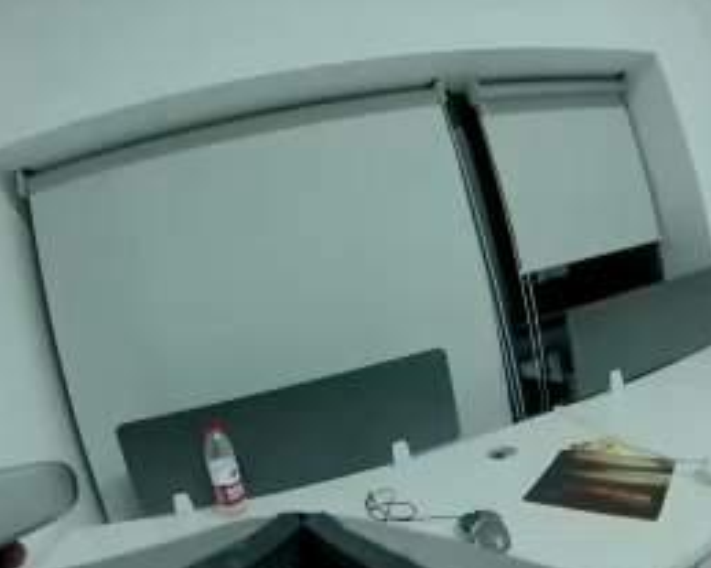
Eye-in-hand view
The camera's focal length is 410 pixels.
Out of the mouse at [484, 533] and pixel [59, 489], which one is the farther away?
I'd go with the mouse at [484, 533].
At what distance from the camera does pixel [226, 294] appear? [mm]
It's about 1059 mm away.
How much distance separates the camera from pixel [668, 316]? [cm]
107.1 cm or so.
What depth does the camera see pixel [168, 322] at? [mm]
It's 1024 mm away.
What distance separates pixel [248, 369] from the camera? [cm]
Estimated at 105.4 cm.
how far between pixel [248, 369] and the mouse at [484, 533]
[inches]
My estimate is 28.1 in.
